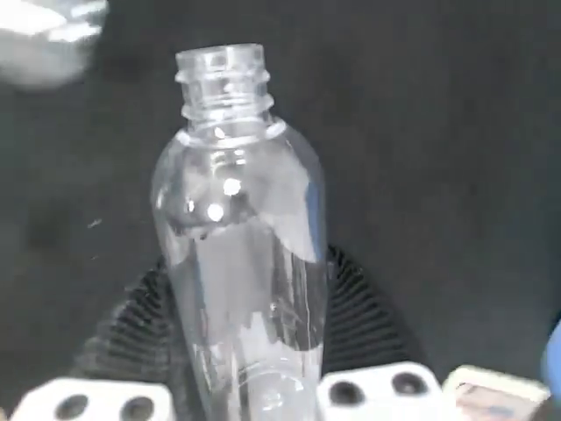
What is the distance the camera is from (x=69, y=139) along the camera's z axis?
0.152 meters

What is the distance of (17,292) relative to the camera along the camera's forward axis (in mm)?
167

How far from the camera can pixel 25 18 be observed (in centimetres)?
13.6

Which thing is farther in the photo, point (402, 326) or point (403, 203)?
point (403, 203)

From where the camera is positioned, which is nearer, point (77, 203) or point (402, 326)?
point (402, 326)

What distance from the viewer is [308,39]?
0.158 meters

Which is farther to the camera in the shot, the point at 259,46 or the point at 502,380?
the point at 502,380

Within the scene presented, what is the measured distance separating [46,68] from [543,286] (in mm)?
264

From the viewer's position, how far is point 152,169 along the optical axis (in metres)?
0.162

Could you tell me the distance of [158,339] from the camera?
9.4 cm

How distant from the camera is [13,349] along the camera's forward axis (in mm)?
175

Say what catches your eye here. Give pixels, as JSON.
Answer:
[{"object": "open-necked clear bottle", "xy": [237, 228]}]

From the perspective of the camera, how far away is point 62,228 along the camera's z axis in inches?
6.40

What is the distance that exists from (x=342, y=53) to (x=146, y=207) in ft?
0.336

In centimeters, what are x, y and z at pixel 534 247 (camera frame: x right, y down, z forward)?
(13.9, 2.2, 21.5)

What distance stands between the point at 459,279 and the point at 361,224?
0.067 m

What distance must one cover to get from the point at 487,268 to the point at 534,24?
12.0 centimetres

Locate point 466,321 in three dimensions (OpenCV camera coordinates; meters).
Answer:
(0.106, 0.063, 0.221)
